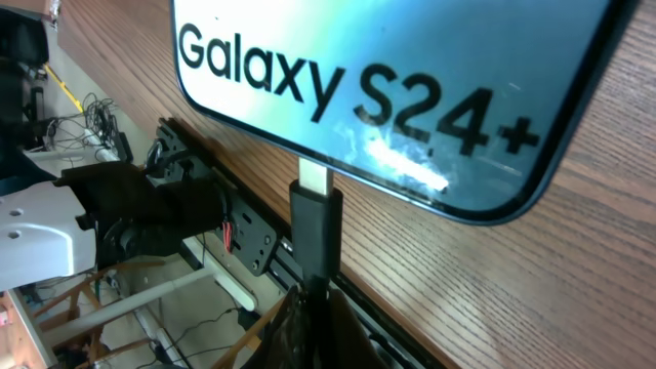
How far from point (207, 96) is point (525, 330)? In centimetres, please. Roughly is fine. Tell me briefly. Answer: The actual distance between point (525, 330) and point (207, 96) is close to 28 cm.
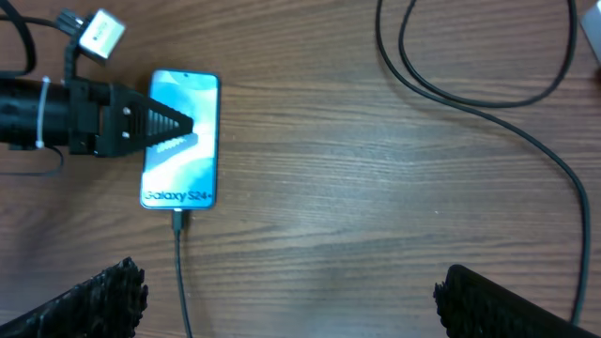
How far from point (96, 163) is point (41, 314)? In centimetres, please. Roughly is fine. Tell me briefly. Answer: The actual distance between point (41, 314) and point (96, 163) is close to 38 cm.
